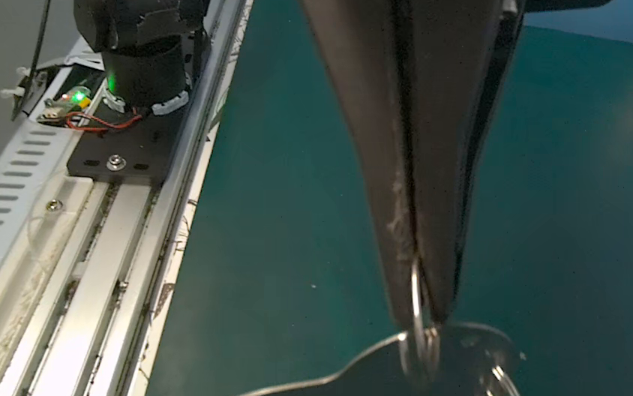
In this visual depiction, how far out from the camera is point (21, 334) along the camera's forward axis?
1.285ft

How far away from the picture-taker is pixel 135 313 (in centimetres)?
40.6

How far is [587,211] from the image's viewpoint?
18.84 inches

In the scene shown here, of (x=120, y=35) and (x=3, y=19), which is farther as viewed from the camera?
(x=3, y=19)

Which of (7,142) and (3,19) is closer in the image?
(7,142)

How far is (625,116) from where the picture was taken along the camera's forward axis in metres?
0.59

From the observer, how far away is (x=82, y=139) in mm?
489

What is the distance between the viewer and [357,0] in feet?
0.29

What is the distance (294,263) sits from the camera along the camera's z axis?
43.0 cm

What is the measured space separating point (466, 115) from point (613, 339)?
399 mm

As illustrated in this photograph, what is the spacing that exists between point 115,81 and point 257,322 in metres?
0.24

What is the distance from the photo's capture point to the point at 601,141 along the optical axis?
0.55 m

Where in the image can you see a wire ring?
(416, 305)

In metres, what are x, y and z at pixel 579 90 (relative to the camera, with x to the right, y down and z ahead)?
(0.354, -0.136, 0.613)

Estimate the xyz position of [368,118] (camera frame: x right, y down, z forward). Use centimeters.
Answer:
(1.0, -1.4, 9.4)

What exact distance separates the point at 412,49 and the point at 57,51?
550 millimetres

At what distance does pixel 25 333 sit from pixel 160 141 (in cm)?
16.7

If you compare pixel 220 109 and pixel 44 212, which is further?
pixel 220 109
